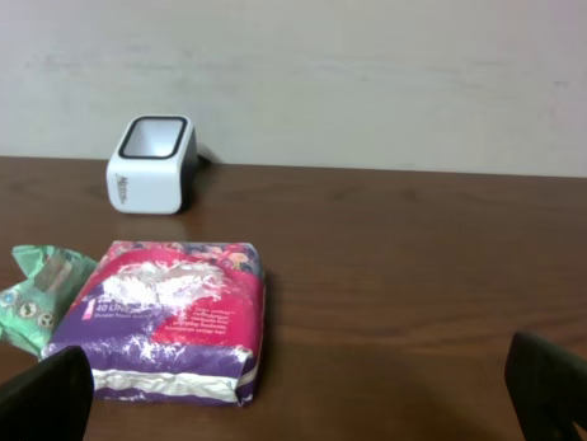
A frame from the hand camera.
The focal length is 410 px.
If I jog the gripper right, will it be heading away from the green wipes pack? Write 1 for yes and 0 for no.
1

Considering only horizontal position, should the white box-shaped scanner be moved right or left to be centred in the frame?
right

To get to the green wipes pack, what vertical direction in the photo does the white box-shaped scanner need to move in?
down

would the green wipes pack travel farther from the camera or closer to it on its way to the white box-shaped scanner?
farther

